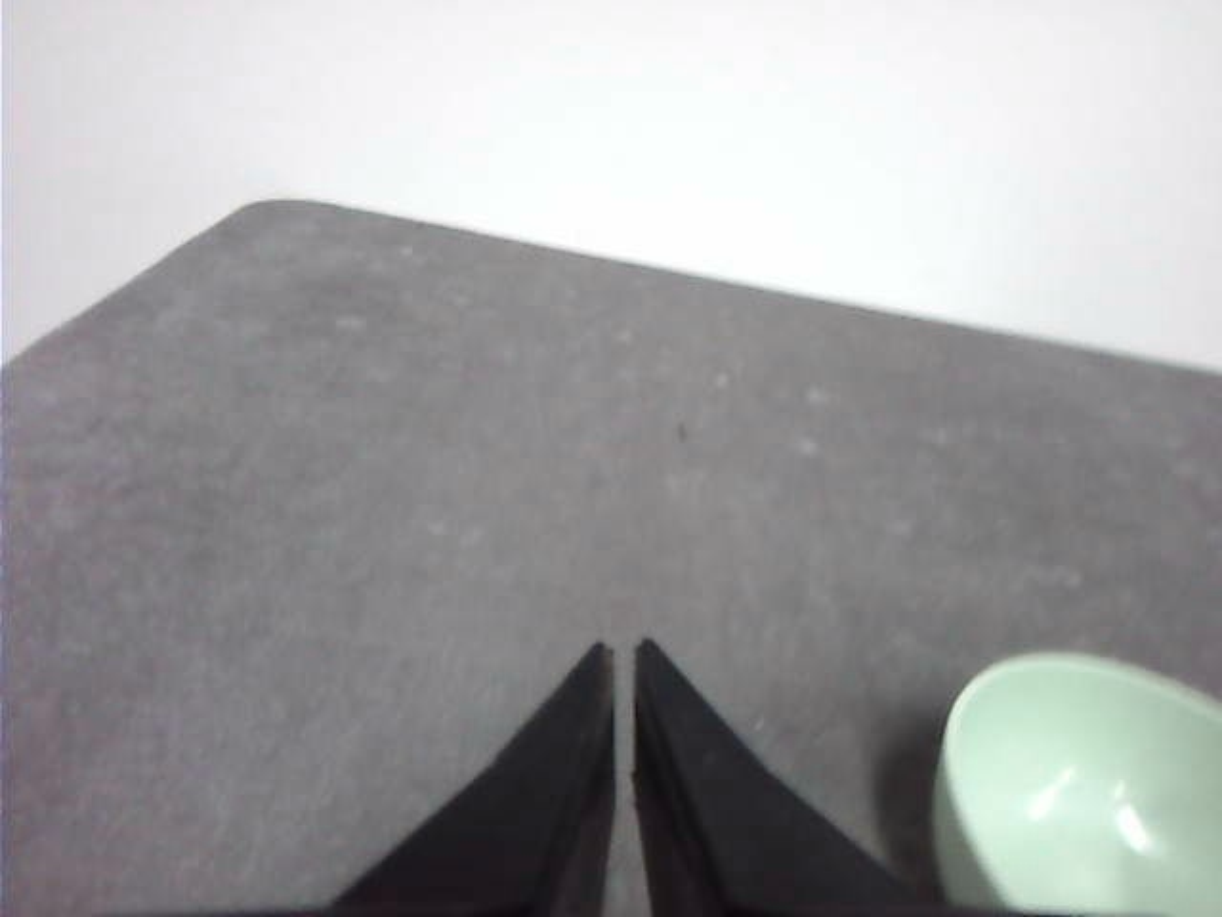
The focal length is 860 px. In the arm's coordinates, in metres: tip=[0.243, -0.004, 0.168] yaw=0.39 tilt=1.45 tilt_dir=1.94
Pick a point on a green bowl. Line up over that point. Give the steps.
Green bowl: pixel (1079, 768)
Where the gripper would land: below the image
Error right in the image ≈ 0.180 m
Error up in the image ≈ 0.124 m
Image right, in the arm's axes = (cos(yaw), sin(yaw)) = (cos(0.39), sin(0.39)) = (0.925, 0.380)
Image up, in the arm's axes = (-sin(yaw), cos(yaw)) = (-0.380, 0.925)
Move = error right × image right + error up × image up = 0.180 × (0.925, 0.380) + 0.124 × (-0.380, 0.925) = (0.119, 0.183) m
New position = tip + move = (0.243, -0.004) + (0.119, 0.183) = (0.362, 0.179) m
Distance to move = √(0.119² + 0.183²) = 0.218 m
Lined up before the move (within 0.02 m)? 0.218 ≥ 0.02, so no
